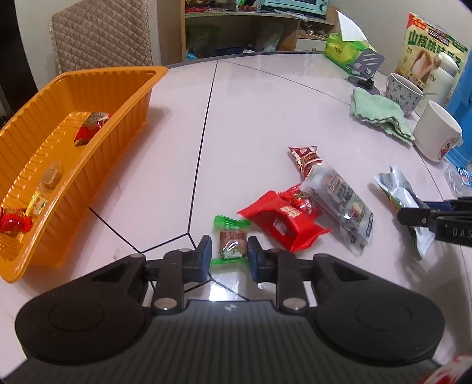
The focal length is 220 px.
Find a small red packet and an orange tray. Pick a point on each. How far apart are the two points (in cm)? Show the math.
Small red packet: at (291, 227), depth: about 15.3 cm
Orange tray: at (51, 135), depth: about 24.8 cm
Difference in the image plane: about 33.5 cm
Depth difference = 24.8 - 15.3 = 9.5 cm
Straight-line distance = sqrt(difference in the image plane^2 + depth difference^2) = sqrt(33.5^2 + 9.5^2) = 34.8 cm
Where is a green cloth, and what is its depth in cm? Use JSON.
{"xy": [376, 110], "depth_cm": 29.5}
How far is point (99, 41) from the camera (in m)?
0.638
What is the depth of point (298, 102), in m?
0.321
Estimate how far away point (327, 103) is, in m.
0.331
